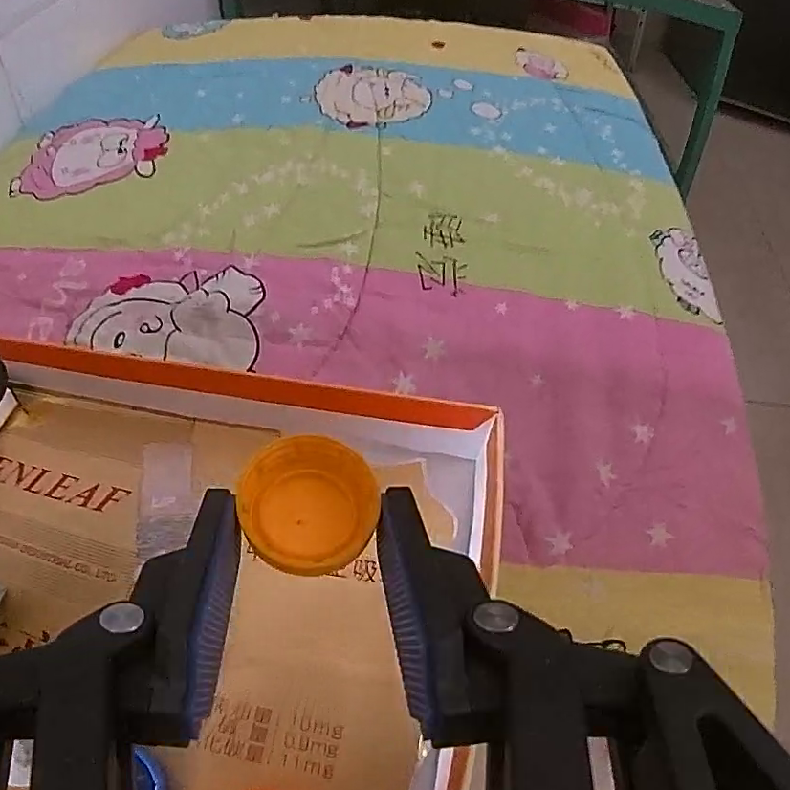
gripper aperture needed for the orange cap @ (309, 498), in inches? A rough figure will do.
roughly 1 in

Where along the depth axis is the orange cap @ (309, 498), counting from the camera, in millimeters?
roughly 121 mm

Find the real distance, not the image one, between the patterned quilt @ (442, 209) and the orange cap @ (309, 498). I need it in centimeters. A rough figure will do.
roughly 23 cm

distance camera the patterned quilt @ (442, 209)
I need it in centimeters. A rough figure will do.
roughly 31 cm

